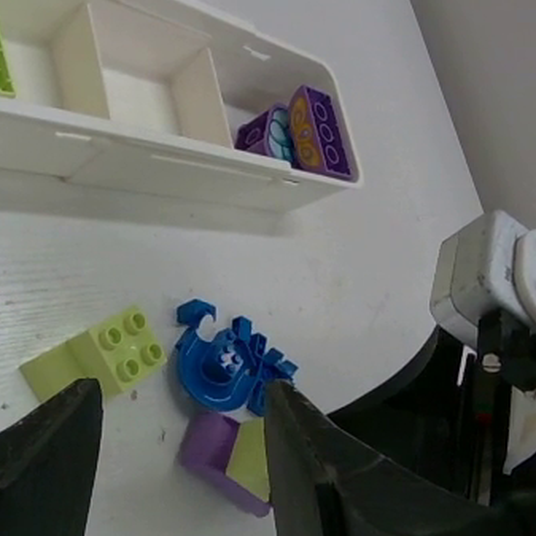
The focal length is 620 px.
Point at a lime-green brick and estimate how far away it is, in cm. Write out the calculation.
Location: (118, 353)
Endpoints: (38, 397), (153, 335)
Apparent size = sqrt((153 - 38)**2 + (397 - 335)**2) = 131 px
Physical size ~ 5.9 cm
Distance from the camera = focal length * physical size / apparent size = 620 * 5.9 / 131 = 27.9 cm
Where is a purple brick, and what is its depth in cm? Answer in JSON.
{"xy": [315, 128], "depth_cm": 40.6}
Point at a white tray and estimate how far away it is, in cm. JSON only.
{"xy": [135, 77], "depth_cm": 38.2}
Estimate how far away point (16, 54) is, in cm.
32.5
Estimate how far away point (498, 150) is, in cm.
75.1
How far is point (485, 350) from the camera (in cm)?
19.1
